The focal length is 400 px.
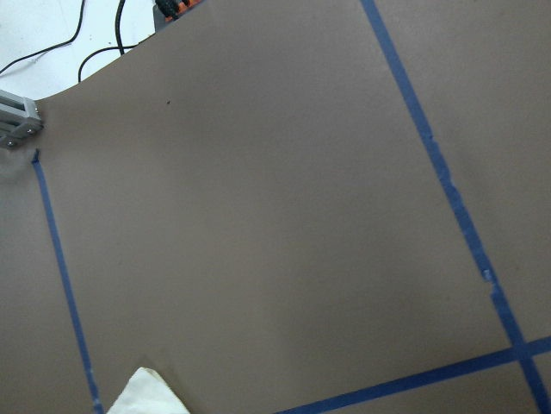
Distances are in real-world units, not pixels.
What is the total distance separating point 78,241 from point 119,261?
0.193 ft

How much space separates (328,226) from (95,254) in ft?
0.840

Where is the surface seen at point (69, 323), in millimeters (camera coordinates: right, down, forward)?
(-226, 129, 434)

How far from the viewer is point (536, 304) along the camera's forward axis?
0.294 m

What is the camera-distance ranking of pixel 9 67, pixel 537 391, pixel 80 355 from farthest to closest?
pixel 9 67, pixel 80 355, pixel 537 391

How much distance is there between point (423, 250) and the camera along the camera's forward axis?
1.060ft

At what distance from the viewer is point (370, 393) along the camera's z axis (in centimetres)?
32.7

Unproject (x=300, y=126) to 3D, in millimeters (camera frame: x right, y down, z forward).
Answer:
(22, -73, 366)

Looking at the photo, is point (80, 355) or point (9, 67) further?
point (9, 67)

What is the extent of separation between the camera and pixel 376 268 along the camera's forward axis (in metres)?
0.334

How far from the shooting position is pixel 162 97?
0.419m

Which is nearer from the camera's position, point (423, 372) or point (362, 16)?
point (423, 372)

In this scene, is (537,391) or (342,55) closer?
(537,391)

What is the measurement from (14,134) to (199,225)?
255 millimetres

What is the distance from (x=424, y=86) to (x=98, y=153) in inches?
13.42

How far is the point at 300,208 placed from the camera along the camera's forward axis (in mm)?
360

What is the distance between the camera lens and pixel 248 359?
0.364m

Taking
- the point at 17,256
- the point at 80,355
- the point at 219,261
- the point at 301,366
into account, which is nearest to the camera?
the point at 301,366

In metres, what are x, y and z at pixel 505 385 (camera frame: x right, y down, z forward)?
(0.171, 0.134, 0.296)

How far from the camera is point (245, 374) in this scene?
363 mm

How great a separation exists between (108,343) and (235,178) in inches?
8.63

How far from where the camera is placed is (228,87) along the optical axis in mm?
394

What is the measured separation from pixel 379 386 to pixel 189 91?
0.327m
